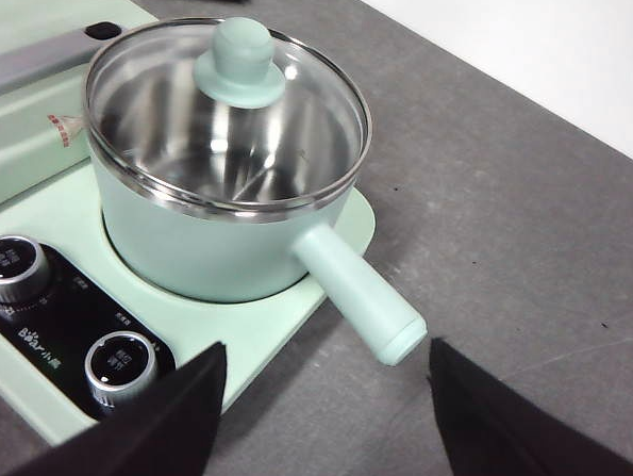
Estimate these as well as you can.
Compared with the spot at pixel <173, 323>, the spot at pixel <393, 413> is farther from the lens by 0.055 m.
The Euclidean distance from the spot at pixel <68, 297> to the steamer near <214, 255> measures 0.090 m.
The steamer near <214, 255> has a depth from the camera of 0.254 m.
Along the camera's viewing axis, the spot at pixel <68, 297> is 0.273 m out.
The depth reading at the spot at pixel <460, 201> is 0.487 m.
